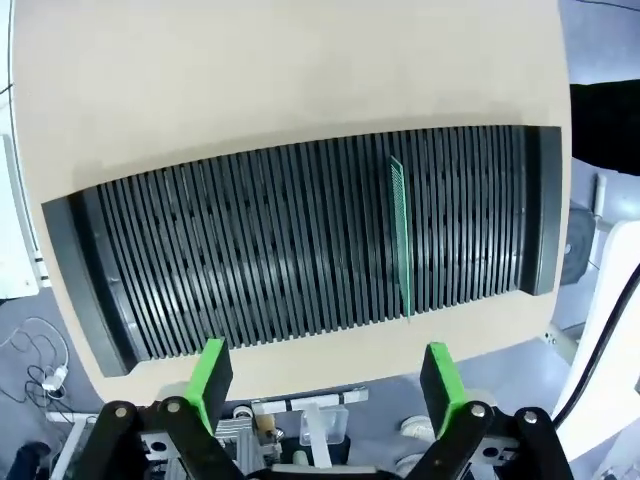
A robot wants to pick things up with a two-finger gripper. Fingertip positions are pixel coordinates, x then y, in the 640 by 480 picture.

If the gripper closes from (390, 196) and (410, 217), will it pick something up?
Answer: No

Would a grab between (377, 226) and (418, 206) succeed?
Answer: Yes

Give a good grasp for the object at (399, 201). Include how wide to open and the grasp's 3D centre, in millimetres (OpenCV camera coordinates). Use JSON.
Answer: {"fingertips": [[385, 244], [419, 237]], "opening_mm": 33, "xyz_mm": [75, -8, 315]}

